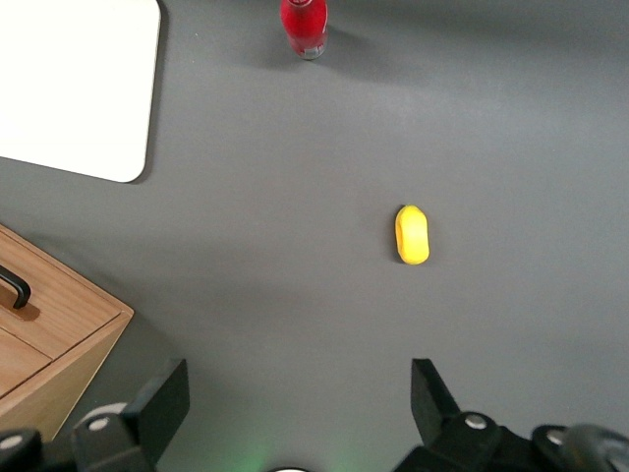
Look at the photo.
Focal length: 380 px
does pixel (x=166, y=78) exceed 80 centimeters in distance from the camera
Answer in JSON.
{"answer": false}
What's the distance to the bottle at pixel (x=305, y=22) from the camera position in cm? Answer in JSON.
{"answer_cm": 39.0}
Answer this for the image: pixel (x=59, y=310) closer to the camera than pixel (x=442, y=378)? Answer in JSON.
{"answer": true}
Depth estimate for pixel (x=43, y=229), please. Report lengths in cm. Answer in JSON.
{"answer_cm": 57.7}
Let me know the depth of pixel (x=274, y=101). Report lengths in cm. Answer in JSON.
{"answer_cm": 53.1}
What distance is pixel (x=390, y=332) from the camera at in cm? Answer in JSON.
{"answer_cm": 60.1}
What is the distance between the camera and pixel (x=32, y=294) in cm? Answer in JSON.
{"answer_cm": 49.9}
